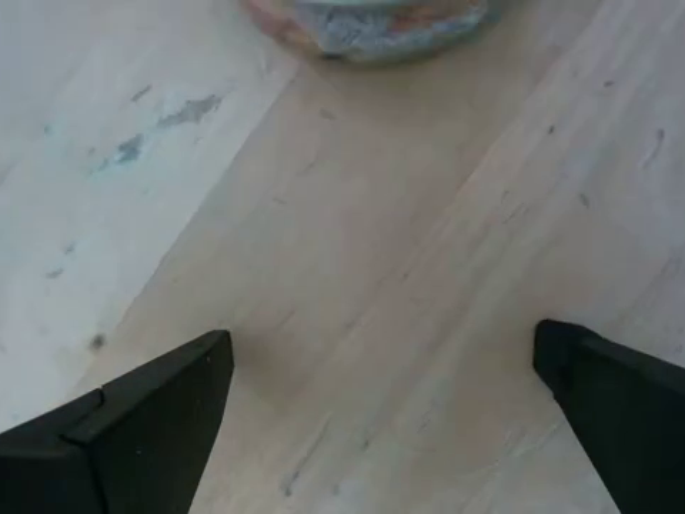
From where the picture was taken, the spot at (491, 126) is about 100 millimeters away.
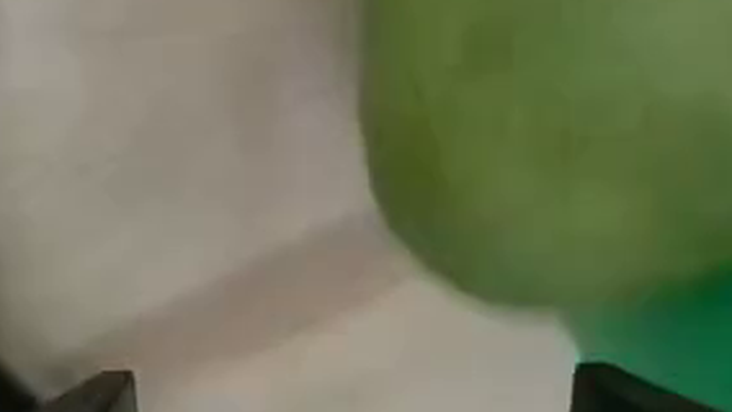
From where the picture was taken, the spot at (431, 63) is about 118 millimeters away.
